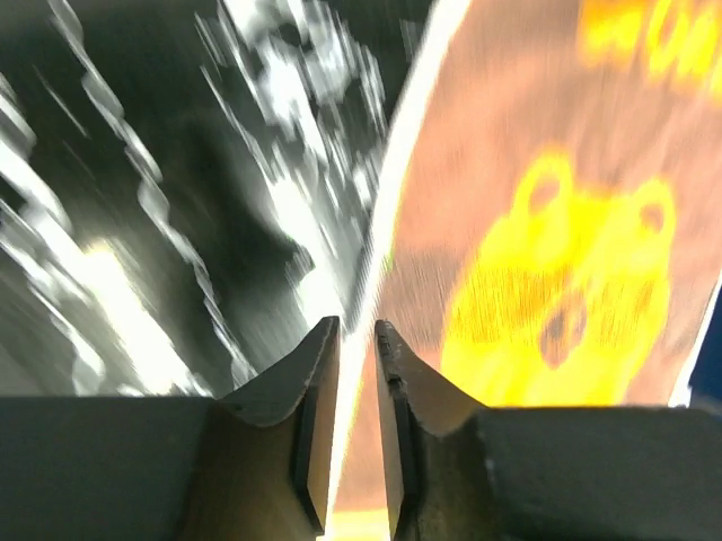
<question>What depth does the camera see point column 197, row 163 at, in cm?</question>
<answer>16.2 centimetres</answer>
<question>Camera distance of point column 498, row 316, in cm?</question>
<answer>22.9 centimetres</answer>
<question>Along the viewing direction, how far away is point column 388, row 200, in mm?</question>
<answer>192 millimetres</answer>
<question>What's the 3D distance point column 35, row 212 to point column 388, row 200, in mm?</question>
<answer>131 millimetres</answer>
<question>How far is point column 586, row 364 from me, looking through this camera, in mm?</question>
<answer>261 millimetres</answer>
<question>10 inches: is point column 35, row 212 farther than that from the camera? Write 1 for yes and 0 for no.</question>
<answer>0</answer>
